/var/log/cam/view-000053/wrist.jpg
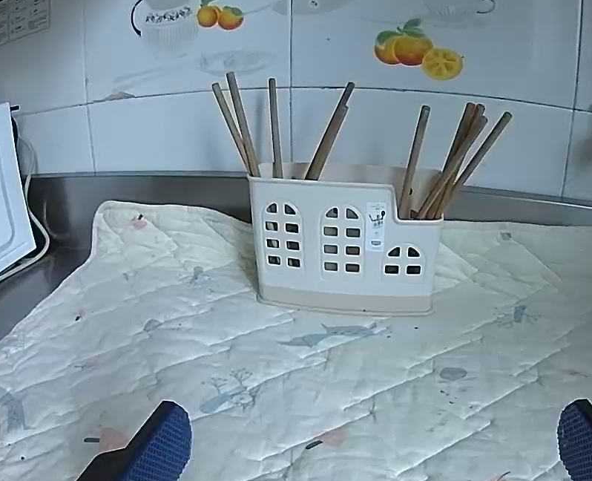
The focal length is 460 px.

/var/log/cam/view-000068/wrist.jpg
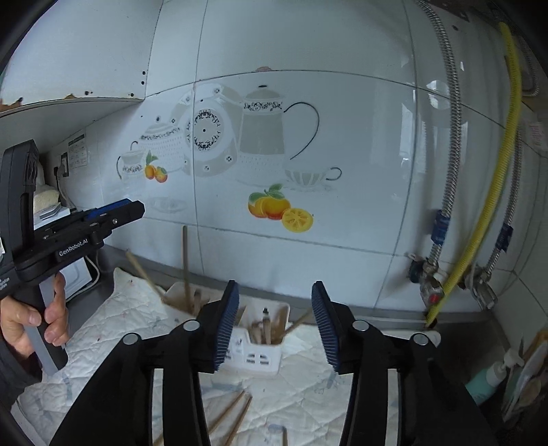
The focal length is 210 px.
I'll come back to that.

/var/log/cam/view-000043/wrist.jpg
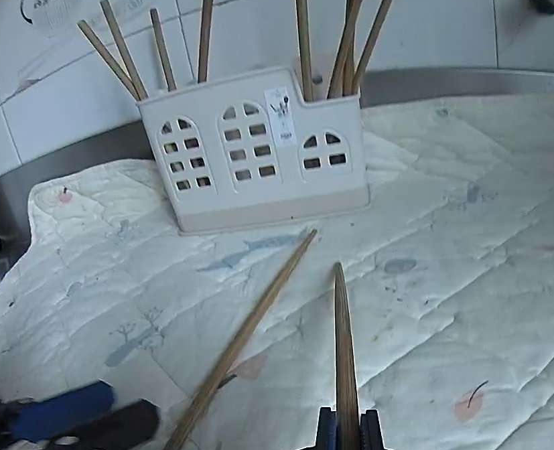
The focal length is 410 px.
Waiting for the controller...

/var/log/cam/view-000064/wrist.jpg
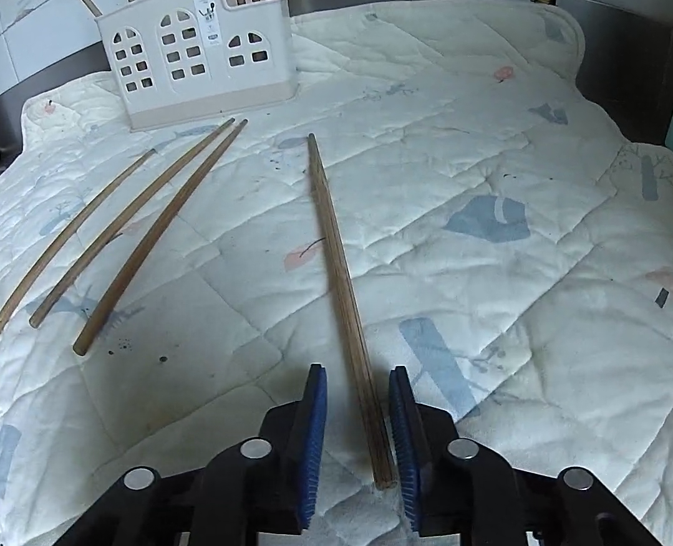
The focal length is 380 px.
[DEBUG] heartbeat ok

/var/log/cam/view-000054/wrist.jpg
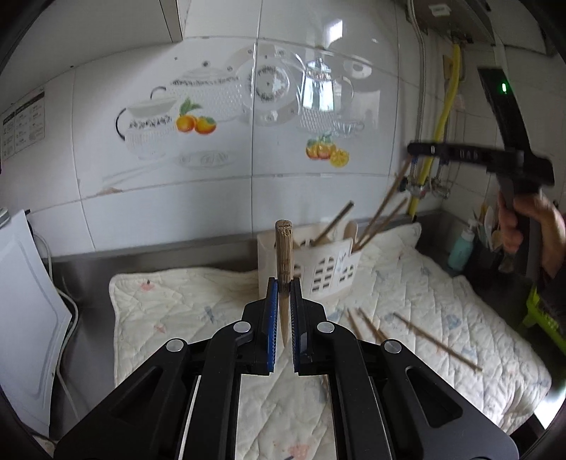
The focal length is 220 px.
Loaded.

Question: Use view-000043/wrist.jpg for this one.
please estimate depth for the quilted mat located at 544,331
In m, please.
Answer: 0.194 metres

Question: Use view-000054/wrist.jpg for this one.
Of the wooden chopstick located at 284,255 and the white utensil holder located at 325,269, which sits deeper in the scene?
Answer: the white utensil holder

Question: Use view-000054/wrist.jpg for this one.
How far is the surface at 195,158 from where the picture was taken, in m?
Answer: 0.320 metres

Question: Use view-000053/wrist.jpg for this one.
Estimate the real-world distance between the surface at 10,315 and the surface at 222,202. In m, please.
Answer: 0.334 metres

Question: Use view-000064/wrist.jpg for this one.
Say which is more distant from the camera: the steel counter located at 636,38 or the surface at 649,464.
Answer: the steel counter located at 636,38

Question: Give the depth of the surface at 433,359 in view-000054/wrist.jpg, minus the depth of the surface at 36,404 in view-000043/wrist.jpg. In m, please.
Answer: 0.098 metres

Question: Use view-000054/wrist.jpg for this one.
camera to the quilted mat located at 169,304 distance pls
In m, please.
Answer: 0.355 metres

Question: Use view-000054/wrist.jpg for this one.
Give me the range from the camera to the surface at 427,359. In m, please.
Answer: 0.267 metres

